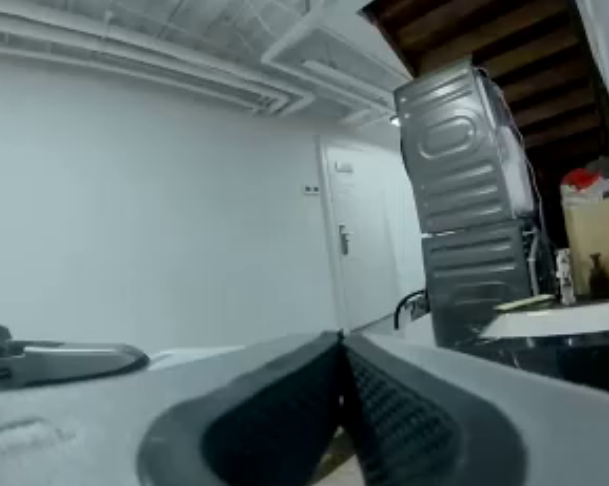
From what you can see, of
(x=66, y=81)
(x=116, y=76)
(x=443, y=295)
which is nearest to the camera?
(x=443, y=295)

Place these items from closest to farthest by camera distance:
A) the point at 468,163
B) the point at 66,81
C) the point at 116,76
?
the point at 468,163, the point at 66,81, the point at 116,76

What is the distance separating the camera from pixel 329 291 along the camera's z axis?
336.0 cm

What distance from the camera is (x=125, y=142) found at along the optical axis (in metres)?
2.17

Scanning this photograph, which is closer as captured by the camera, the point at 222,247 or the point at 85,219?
the point at 85,219

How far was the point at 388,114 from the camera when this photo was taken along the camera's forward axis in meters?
3.46

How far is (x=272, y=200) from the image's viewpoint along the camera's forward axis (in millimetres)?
3009

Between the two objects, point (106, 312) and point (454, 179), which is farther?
point (106, 312)

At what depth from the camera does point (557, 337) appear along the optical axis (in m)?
0.65

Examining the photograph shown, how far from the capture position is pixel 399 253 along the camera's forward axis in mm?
4259

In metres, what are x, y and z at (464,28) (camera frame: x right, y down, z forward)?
(1.169, -1.538, 1.804)

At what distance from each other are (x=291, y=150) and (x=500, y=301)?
2.48 m

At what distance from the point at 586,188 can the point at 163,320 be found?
8.654 ft

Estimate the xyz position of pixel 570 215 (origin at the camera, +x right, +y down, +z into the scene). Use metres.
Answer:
(0.976, -0.060, 0.954)

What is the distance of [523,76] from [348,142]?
2221 millimetres

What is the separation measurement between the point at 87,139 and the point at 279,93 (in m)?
1.65

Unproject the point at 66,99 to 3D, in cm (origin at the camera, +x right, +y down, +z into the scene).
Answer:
(-175.0, -94.1, 188.0)

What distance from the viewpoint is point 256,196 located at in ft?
9.48

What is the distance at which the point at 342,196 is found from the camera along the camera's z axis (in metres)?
3.65

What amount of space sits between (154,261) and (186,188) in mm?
624

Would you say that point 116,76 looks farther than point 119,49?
Yes

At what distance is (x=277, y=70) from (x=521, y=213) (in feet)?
7.53

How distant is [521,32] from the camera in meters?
1.62
